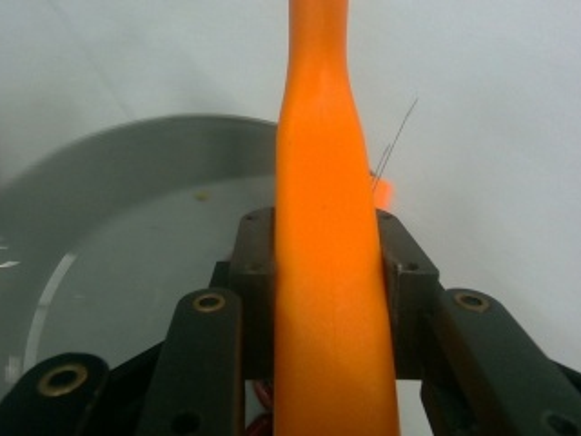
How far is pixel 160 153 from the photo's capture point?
0.202 meters

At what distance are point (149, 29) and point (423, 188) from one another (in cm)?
20.4

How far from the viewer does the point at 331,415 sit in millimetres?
70

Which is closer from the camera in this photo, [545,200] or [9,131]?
[545,200]

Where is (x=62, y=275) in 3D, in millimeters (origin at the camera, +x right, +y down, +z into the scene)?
(-101, 26, 172)

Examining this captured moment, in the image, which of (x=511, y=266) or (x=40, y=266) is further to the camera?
(x=40, y=266)

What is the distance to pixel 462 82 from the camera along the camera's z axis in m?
0.203

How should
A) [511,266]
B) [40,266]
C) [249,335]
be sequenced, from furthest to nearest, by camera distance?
[40,266] → [511,266] → [249,335]

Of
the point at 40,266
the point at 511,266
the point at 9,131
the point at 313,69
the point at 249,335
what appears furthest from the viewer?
the point at 9,131

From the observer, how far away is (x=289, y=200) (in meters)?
0.093

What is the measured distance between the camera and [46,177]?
197 millimetres

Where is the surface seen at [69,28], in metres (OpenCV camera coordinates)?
(-0.151, -0.130, 0.264)

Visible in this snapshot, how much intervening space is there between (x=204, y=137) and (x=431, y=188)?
0.375ft

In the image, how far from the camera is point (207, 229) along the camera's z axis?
175mm

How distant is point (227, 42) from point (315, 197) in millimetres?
188

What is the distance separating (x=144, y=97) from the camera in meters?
0.227

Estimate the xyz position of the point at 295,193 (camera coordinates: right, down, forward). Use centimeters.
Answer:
(0.1, -0.6, 9.3)

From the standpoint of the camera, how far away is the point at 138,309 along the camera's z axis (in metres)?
0.160

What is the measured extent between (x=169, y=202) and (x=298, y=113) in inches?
3.96

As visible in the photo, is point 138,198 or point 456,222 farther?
point 138,198

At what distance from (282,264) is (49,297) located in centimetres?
13.3

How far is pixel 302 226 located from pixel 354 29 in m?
0.186

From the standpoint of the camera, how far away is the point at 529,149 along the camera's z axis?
17.9 centimetres
